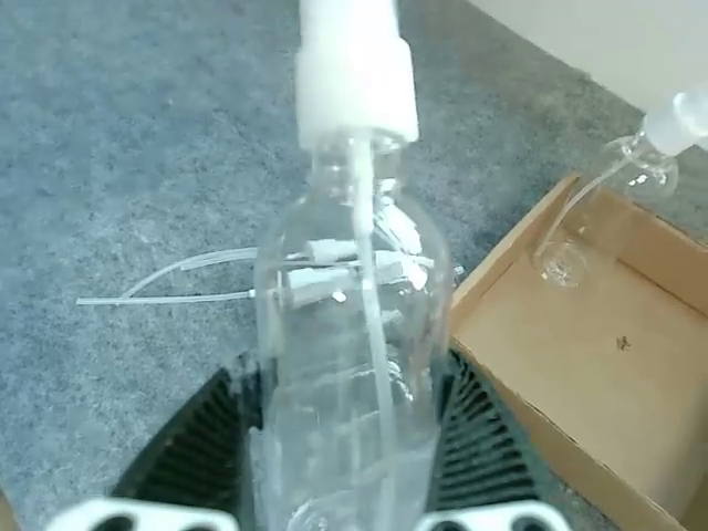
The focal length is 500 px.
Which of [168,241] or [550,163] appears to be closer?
[168,241]

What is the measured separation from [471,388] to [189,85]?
349 mm

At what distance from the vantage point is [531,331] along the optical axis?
283mm

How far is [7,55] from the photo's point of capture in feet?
1.220

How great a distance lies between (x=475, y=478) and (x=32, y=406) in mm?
224

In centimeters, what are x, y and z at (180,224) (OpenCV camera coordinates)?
(-11.1, -2.5, 30.0)

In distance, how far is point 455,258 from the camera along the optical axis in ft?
1.010

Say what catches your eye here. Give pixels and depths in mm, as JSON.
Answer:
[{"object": "bottle", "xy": [354, 366], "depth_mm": 115}]

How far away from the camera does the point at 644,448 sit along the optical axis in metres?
0.251

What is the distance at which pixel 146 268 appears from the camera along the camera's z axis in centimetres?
27.9

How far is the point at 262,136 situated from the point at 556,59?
28.7cm

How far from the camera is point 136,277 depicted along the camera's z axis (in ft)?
0.901

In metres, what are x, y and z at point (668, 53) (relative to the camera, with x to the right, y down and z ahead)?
(0.238, -0.167, 0.393)

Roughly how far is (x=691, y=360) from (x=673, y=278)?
5.0 cm

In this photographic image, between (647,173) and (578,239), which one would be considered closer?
(647,173)

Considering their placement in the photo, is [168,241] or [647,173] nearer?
[647,173]

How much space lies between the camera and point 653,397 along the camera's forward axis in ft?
0.878

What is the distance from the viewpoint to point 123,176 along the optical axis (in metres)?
0.316
